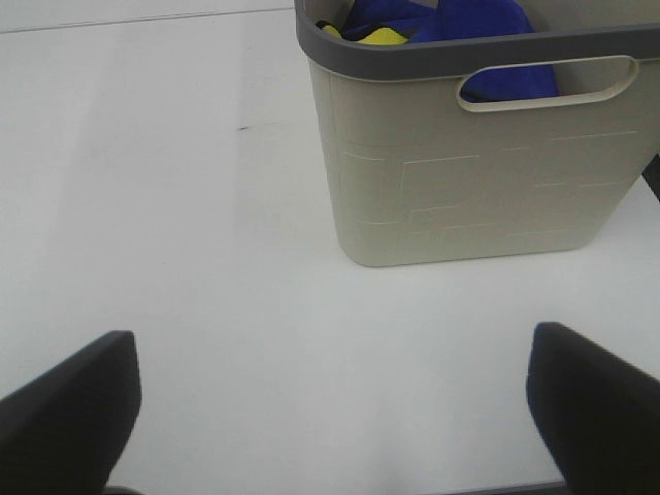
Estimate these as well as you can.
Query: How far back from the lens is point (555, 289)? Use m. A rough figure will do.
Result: 0.41
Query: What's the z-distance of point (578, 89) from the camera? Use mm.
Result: 413
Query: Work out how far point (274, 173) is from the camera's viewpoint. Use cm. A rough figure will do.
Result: 51
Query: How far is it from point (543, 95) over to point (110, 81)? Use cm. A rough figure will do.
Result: 48
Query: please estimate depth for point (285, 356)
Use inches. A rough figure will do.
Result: 15
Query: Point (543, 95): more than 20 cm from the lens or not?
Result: yes
